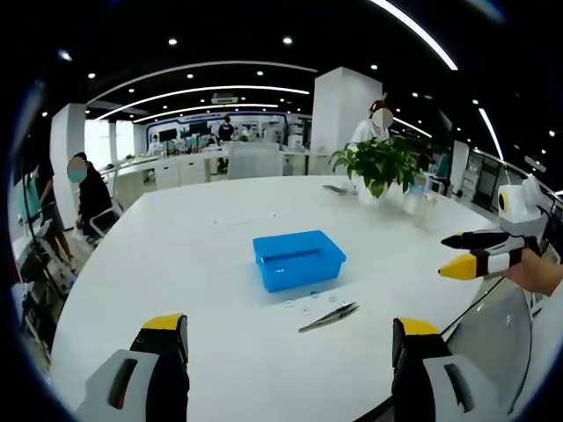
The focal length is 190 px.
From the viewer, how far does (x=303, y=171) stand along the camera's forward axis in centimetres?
374.5

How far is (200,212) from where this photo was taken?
2.080 ft

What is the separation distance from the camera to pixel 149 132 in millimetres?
3824

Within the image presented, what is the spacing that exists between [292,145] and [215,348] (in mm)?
3460

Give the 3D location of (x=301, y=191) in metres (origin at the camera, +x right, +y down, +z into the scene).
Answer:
(0.047, -0.178, 0.892)

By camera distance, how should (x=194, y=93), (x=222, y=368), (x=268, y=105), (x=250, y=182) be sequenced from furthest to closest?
(x=268, y=105) → (x=194, y=93) → (x=250, y=182) → (x=222, y=368)

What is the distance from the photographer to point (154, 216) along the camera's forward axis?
1.921 feet

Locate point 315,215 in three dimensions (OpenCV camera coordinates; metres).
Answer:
(0.084, -0.043, 0.656)

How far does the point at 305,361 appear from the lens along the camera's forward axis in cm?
21.8

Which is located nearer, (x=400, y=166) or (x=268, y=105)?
(x=400, y=166)

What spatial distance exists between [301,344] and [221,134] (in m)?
5.194

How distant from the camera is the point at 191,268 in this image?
14.71 inches

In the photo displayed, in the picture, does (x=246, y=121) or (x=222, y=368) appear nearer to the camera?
(x=222, y=368)

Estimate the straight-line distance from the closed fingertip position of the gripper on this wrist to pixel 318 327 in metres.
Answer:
0.195

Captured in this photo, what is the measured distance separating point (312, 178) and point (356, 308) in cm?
94.4

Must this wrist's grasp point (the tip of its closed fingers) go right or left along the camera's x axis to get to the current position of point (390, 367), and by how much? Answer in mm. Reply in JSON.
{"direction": "right", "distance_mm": 148}

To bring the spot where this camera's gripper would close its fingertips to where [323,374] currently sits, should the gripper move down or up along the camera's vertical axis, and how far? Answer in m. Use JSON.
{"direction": "down", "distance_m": 0.147}

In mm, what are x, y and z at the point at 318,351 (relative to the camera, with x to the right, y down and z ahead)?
(41, 186, 234)

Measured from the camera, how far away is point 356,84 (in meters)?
2.284

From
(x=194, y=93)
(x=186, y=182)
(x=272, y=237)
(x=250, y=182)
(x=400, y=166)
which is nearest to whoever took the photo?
(x=272, y=237)

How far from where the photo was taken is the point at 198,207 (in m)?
0.667

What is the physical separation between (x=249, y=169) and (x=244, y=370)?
5.332 feet

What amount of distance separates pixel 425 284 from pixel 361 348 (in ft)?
0.833

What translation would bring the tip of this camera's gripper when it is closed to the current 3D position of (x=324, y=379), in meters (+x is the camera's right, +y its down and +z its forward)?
(0.041, 0.151, 0.076)

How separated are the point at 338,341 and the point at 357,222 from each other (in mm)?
454

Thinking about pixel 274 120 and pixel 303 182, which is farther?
pixel 274 120

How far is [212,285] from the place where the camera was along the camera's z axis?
1.113 ft
